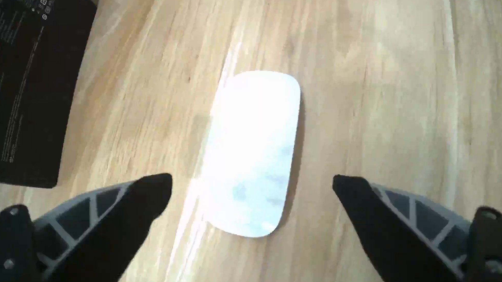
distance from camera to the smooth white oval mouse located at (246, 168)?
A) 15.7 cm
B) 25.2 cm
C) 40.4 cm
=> A
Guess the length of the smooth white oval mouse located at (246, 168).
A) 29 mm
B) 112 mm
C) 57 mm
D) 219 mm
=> B
